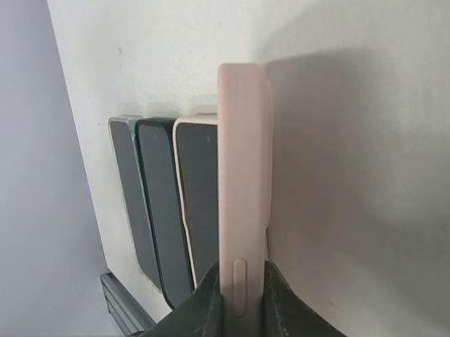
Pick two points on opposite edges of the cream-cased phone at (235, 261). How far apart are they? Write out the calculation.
Real size ≈ 1.1 cm
Opposite edges: (220, 262), (263, 261)
Size in the image = √((263 - 220)² + (262 - 261)²) = 43 px
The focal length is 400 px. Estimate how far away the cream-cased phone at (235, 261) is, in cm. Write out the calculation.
Distance = focal length × real size / size in the image = 400 × 1.1 / 43 = 10.2 cm
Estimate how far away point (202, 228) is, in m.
0.23
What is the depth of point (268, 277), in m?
0.12
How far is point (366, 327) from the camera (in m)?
0.14
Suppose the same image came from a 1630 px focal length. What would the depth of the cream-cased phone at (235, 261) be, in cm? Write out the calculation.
Distance = focal length × real size / size in the image = 1630 × 1.1 / 43 = 41.7 cm
